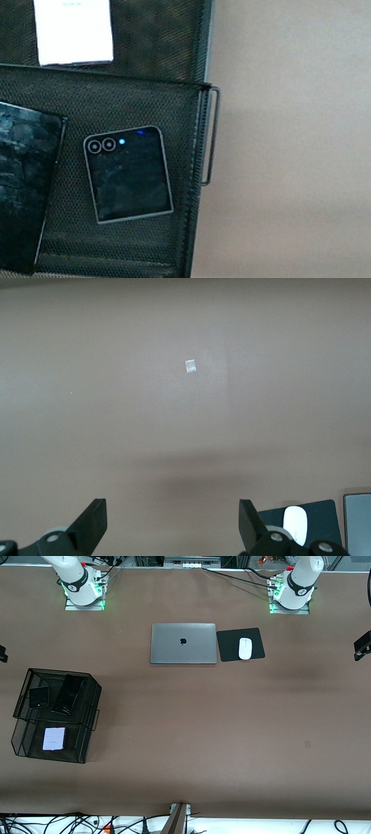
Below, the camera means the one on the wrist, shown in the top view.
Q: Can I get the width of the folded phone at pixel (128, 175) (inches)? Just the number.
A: 2.8
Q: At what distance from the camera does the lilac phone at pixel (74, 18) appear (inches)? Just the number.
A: 19.8
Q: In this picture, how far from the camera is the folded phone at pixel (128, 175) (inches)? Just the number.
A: 15.9
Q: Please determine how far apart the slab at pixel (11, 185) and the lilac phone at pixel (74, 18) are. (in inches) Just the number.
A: 8.7
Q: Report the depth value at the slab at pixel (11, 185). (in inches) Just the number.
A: 16.0
